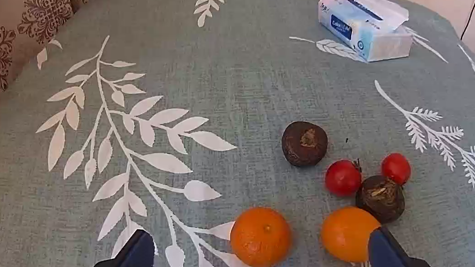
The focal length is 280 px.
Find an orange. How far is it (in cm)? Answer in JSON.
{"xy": [259, 233], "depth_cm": 16.3}
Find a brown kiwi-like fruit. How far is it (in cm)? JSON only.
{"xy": [303, 140], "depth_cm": 22.4}
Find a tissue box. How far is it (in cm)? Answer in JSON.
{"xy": [351, 21], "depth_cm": 33.3}
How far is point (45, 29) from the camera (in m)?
0.368
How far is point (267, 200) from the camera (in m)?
0.210
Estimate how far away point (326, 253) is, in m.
0.186
